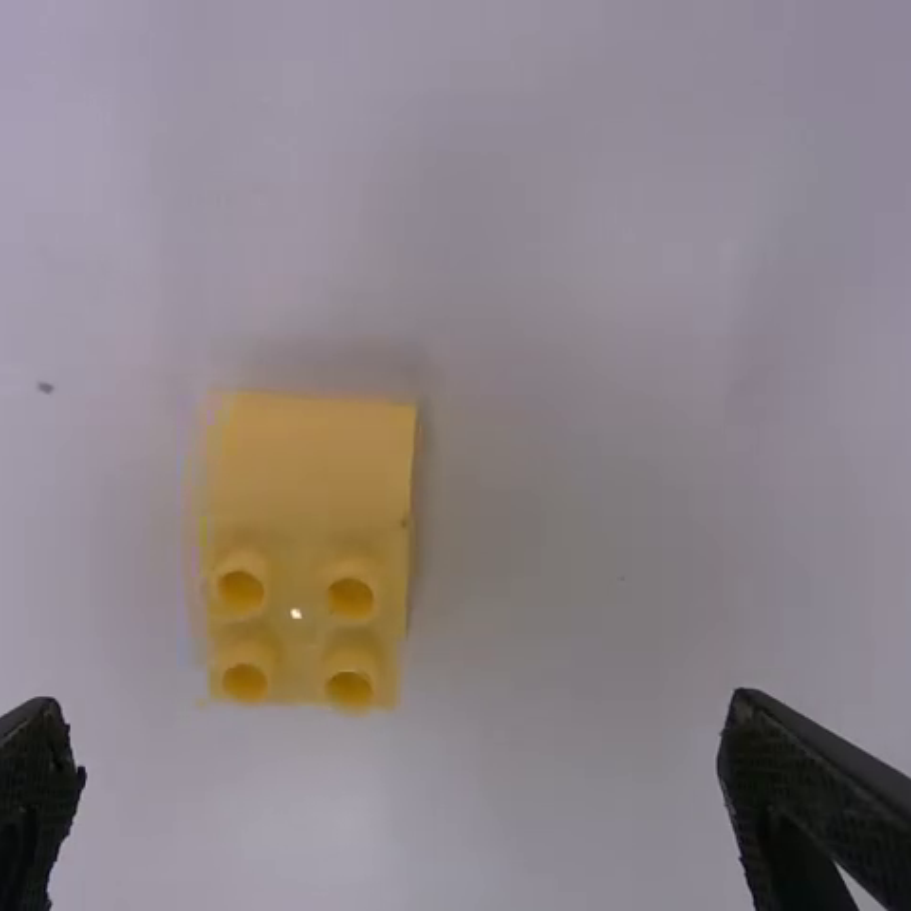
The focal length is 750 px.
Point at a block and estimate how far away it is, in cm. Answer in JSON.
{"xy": [306, 551], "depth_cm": 10.8}
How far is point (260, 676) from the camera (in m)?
0.114
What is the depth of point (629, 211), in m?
0.108
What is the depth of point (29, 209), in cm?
11.4
